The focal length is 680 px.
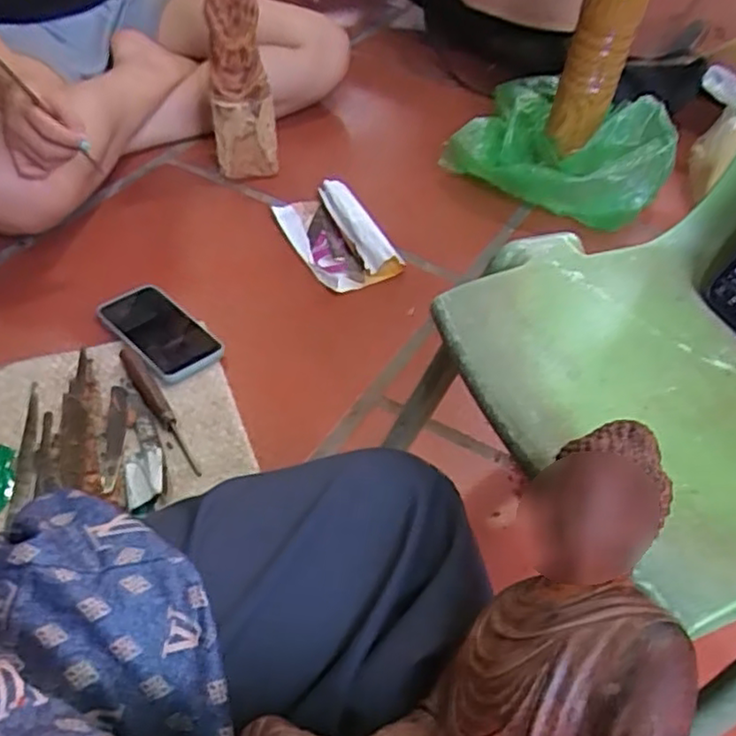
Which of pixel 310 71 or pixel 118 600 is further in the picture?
pixel 310 71

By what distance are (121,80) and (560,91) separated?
617mm

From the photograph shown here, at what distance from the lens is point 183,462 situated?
2.172ft

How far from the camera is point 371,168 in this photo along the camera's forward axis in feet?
3.467

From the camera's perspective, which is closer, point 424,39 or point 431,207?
point 431,207

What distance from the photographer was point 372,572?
0.371 m

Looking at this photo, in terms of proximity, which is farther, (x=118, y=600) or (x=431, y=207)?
(x=431, y=207)

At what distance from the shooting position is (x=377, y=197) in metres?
1.066

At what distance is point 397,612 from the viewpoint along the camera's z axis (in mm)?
367

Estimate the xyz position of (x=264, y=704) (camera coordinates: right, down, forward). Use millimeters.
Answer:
(-54, 174, 338)

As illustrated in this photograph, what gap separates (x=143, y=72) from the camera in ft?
3.278

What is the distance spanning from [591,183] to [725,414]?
55.5 cm

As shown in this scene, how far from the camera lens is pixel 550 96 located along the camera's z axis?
1.099 m

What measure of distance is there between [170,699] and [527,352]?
0.924 feet

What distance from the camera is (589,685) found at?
10.23 inches

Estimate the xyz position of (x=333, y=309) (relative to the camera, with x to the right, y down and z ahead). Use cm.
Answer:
(-4.2, -7.0, 83.8)

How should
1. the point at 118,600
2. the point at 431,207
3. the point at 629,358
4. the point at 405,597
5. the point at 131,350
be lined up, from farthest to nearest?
the point at 431,207
the point at 131,350
the point at 629,358
the point at 405,597
the point at 118,600

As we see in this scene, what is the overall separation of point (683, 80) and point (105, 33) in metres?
0.894

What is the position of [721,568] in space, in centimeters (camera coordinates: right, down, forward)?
(17.6, 10.0, 33.2)

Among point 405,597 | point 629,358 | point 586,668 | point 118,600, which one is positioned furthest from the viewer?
point 629,358

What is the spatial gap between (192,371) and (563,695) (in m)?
0.555

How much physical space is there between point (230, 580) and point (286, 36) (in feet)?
2.920

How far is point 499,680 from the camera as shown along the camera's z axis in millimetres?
280
